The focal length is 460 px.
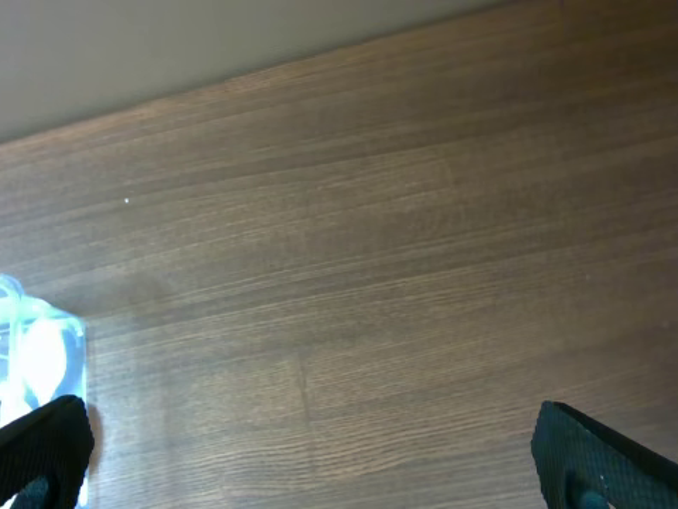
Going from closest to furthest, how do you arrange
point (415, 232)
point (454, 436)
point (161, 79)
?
point (454, 436) → point (415, 232) → point (161, 79)

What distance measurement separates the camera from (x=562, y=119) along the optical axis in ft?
1.406

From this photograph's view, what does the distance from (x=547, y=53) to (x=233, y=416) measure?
0.441 metres

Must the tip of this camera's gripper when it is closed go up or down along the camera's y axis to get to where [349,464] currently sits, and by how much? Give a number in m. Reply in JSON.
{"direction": "down", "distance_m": 0.125}

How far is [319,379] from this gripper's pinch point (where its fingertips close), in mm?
283

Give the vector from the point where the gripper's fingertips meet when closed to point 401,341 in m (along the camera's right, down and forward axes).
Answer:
(0.057, 0.036, 0.281)

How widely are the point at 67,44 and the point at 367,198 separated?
0.962 ft

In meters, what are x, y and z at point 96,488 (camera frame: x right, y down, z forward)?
(-0.194, 0.187, 0.353)

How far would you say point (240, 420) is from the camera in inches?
14.30

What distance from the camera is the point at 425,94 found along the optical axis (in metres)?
0.445

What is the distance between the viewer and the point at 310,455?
1.158 ft

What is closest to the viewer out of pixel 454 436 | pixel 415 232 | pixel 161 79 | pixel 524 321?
pixel 454 436

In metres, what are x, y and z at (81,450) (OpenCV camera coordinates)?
(-0.052, 0.039, 0.089)

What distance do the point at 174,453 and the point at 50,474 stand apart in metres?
0.314

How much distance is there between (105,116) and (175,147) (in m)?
0.091

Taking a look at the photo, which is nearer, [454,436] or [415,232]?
[454,436]

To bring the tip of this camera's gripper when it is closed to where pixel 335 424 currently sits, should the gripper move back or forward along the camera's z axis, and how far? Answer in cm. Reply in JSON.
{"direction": "forward", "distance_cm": 26.5}

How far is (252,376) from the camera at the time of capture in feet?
1.224

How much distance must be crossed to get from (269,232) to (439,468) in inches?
9.28

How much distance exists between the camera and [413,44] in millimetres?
463

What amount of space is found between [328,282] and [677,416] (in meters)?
0.278

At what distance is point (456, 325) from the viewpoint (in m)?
0.378

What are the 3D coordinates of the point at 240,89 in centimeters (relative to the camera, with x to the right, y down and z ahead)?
(-10.0, -16.7, 45.8)

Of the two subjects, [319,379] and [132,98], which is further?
[132,98]

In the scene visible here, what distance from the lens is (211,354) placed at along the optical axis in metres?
0.380

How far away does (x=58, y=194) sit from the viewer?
0.434m

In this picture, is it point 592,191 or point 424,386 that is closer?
point 424,386
